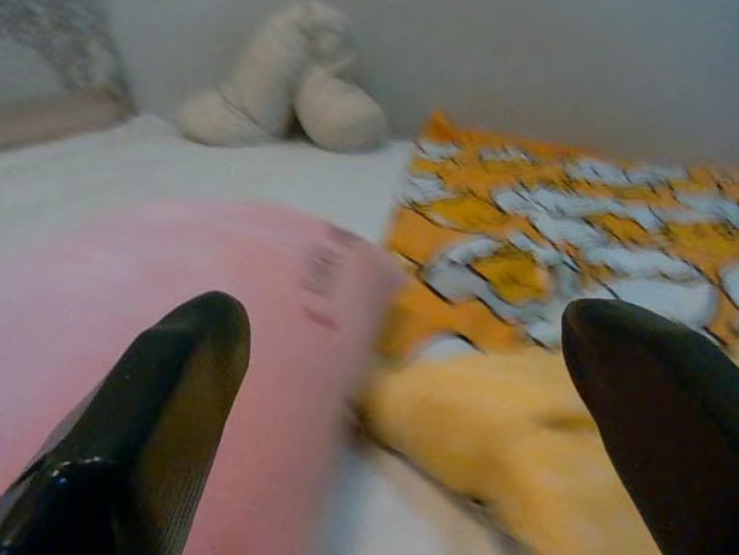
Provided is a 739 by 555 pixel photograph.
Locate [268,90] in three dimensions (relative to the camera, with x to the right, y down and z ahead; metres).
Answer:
(-0.217, -0.398, 1.033)

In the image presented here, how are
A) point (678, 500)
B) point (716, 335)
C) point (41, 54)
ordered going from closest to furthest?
point (678, 500), point (716, 335), point (41, 54)

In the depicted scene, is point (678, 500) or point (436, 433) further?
point (436, 433)

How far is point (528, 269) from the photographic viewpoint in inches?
21.27

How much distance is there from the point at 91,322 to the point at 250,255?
86 mm

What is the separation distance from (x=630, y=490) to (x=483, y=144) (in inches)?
42.58

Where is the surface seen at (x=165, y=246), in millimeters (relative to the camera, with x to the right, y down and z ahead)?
(-108, -16, 257)

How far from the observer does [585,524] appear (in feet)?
0.739

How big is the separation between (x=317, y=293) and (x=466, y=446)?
0.118m

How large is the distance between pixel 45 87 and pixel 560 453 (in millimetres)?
1235

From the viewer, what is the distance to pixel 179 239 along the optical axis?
26.5 centimetres

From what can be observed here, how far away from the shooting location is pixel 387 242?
608mm

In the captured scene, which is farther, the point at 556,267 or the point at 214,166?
the point at 214,166

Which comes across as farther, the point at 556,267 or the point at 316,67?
the point at 316,67

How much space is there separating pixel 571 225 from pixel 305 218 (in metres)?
0.472

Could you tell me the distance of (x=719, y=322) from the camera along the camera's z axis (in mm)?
456

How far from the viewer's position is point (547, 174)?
3.001 feet

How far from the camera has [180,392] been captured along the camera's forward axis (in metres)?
0.069

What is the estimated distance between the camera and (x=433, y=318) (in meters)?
0.437

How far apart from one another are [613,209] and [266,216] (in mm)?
625

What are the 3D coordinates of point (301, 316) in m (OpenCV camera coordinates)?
(-0.036, 0.020, 0.255)

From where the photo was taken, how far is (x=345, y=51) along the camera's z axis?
1032mm

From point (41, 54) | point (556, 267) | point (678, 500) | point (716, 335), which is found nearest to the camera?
point (678, 500)
